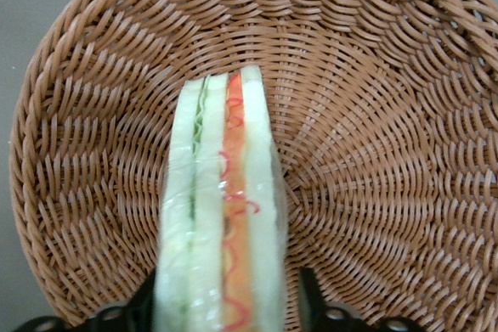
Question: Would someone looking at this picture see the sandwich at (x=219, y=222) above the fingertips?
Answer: Yes.

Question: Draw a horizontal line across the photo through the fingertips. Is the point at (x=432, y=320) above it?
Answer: No.

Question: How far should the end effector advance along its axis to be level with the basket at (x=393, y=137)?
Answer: I'd say 0.049 meters.

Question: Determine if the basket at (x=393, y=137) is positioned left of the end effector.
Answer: No

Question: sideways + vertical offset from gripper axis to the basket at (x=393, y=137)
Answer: Shift 0.095 meters right and 0.068 meters up.

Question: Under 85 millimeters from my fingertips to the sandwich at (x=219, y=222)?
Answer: Yes

